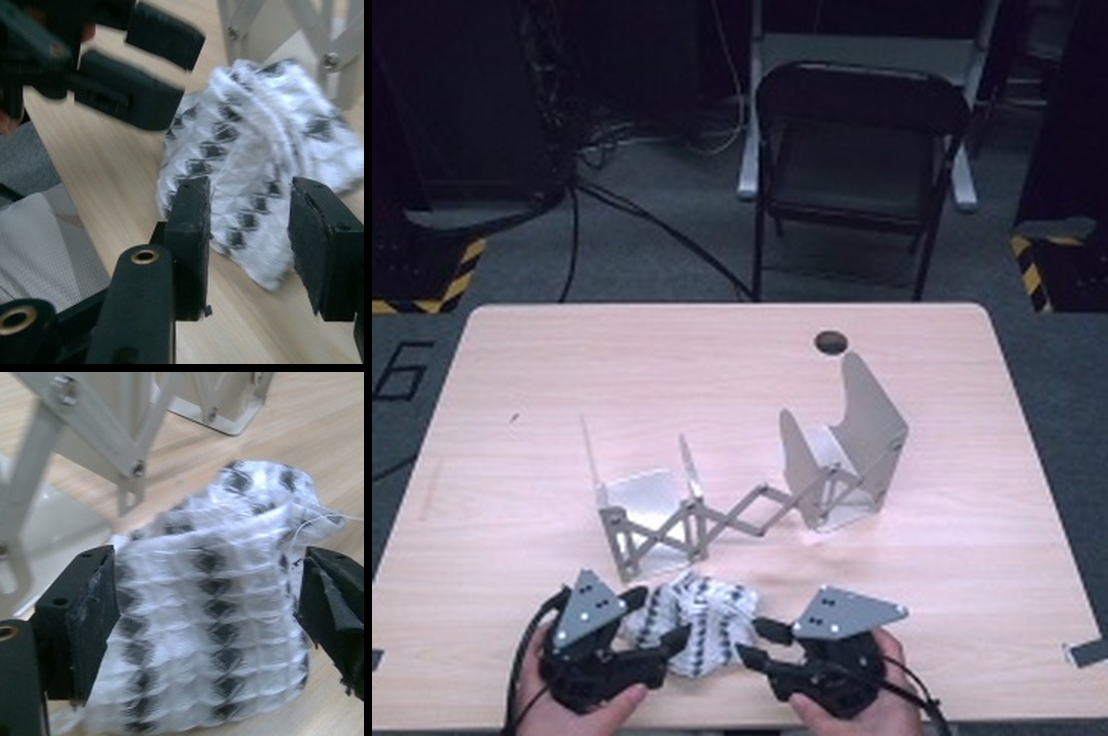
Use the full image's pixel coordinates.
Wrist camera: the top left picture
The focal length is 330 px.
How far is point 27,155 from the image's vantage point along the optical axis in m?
1.399

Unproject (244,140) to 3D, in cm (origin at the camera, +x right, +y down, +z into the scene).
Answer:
(3.3, -2.2, 16.9)

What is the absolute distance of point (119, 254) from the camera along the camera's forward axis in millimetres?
195

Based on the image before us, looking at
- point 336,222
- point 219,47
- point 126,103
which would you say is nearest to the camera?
point 336,222

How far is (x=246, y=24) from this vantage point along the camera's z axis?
20.6cm

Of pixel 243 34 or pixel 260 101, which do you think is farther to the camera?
pixel 243 34

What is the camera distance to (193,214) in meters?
0.081

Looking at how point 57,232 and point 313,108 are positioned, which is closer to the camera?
point 313,108

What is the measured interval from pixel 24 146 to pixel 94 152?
132.0 cm

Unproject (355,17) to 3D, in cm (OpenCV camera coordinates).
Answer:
(8.6, -8.2, 15.3)

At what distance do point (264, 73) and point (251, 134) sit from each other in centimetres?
3.3

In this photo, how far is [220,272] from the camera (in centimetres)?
17.0

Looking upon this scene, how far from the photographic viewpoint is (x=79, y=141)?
273 millimetres

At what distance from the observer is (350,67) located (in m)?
0.178

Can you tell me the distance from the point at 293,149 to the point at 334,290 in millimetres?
93

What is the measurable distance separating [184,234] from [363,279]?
4.1cm

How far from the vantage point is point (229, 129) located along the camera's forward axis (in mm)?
174
